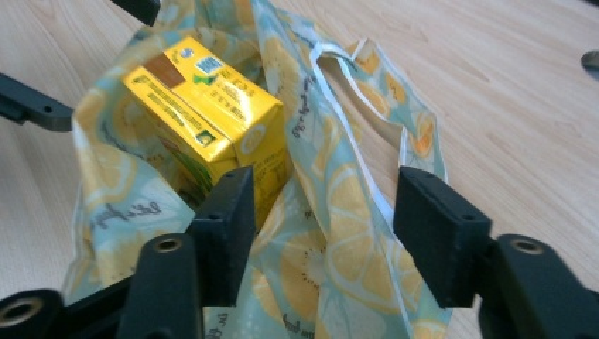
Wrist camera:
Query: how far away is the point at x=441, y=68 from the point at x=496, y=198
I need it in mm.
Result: ~134 mm.
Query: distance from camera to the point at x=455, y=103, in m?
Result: ~0.266 m.
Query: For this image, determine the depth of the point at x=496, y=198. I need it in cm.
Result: ~22.1 cm.
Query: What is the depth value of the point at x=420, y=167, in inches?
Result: ~9.0 in.
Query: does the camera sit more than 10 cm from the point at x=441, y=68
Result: Yes.
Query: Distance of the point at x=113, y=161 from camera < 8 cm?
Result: No.
